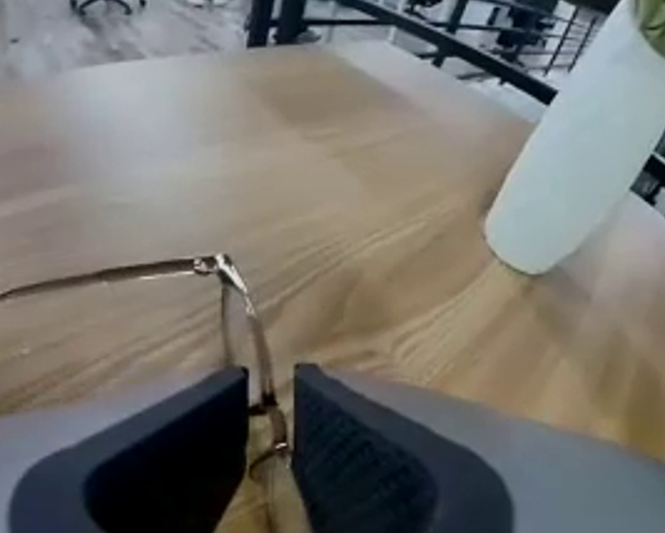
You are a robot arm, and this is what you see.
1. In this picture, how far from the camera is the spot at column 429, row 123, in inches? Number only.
16.2
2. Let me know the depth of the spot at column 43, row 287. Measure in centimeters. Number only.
16.4
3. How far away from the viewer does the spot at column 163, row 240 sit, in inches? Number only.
8.2
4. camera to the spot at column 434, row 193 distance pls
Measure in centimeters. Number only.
31.9
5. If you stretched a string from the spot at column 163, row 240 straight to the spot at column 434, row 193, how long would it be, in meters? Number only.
0.223
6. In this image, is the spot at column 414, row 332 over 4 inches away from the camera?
yes
